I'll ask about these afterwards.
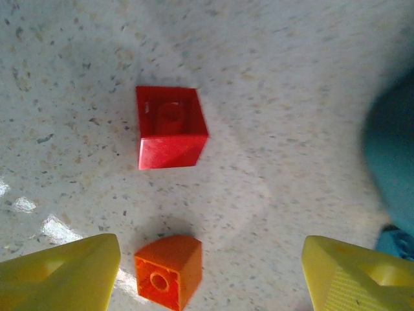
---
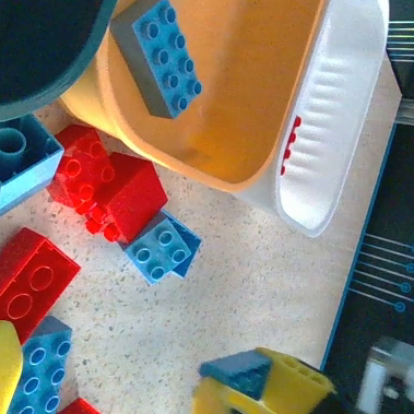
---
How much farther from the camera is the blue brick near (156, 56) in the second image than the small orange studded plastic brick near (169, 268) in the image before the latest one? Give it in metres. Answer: 0.096 metres
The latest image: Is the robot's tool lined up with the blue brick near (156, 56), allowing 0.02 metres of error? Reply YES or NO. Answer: NO
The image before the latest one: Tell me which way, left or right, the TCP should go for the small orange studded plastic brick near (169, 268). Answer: left
